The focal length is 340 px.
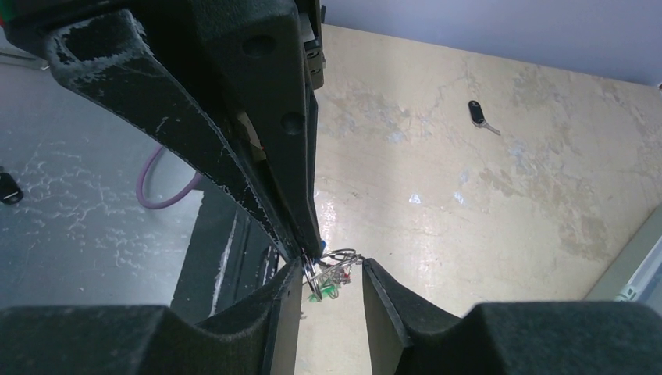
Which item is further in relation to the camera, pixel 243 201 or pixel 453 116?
pixel 453 116

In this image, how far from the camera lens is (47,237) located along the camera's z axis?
1.315ft

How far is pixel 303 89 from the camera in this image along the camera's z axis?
0.10 m

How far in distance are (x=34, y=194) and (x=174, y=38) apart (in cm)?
47.8

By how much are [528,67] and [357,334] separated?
1.993 feet

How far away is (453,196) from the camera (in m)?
0.51

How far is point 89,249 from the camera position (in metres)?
0.40

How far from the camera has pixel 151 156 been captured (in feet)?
1.51

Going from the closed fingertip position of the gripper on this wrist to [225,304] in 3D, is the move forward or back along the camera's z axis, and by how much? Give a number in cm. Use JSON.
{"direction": "forward", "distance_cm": 25.2}

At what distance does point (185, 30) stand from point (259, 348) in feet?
0.25

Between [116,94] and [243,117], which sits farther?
[243,117]

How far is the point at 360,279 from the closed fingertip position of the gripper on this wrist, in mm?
304

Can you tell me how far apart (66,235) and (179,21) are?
1.455 feet

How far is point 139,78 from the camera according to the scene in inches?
3.04

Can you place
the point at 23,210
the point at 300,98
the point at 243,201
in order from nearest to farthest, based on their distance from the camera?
1. the point at 300,98
2. the point at 243,201
3. the point at 23,210

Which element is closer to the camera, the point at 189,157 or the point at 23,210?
the point at 189,157

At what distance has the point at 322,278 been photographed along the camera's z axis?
178mm

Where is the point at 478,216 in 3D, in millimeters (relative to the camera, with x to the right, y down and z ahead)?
(211, 37, 503)

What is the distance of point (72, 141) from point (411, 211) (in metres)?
0.48

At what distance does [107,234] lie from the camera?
412mm

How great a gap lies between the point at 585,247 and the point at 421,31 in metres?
0.47

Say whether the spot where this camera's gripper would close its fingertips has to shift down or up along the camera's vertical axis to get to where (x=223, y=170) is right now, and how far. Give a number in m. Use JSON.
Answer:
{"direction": "up", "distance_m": 0.043}

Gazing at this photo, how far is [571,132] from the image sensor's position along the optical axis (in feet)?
1.99

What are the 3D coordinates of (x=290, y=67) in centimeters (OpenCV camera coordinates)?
(-1.2, -3.2, 8.7)

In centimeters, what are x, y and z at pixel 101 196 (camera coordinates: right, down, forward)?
(-30.2, 0.6, 43.1)

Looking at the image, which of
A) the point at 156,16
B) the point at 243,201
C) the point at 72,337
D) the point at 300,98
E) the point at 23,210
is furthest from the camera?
the point at 23,210

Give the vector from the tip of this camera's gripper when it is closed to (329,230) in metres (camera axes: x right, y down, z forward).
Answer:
(-0.008, 0.016, 0.315)
